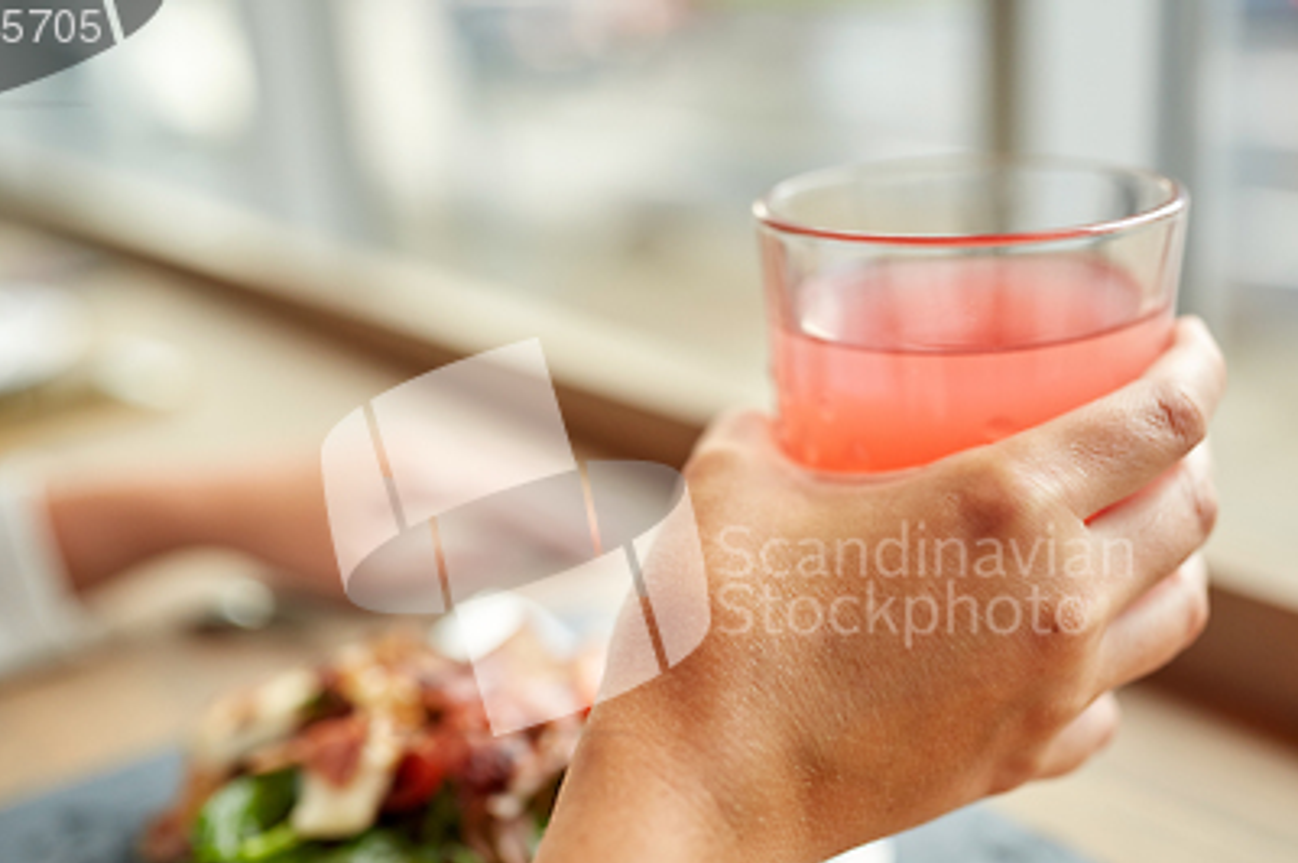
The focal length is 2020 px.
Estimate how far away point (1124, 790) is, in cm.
52.8
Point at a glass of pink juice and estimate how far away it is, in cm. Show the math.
Position in the image: (958, 300)
Endpoints: (773, 348), (1182, 241)
Size in pixels = sqrt((1182 - 773)**2 + (348 - 241)**2) = 423 px
True size ~ 8.0 cm
Depth = focal length * true size / size in pixels = 2020 * 8.0 / 423 = 38.2 cm
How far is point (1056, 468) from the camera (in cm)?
36.0
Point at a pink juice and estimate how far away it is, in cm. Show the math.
Position in the image: (952, 355)
Endpoints: (780, 394), (1169, 309)
Size in pixels = sqrt((1169 - 780)**2 + (394 - 309)**2) = 398 px
True size ~ 7.5 cm
Depth = focal length * true size / size in pixels = 2020 * 7.5 / 398 = 38.1 cm
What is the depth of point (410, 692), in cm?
51.1
